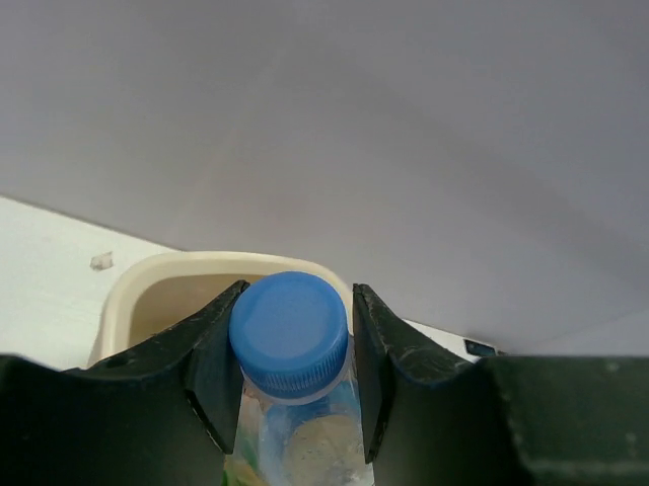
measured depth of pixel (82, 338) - 18.0 inches
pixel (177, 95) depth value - 14.7 inches
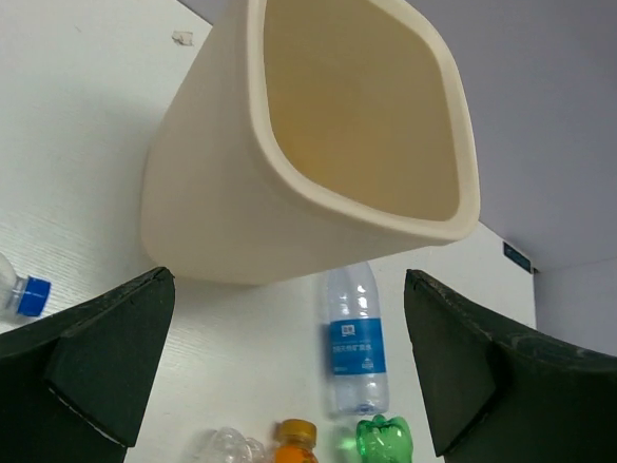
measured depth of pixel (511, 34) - 19.3 inches
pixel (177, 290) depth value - 16.9 inches
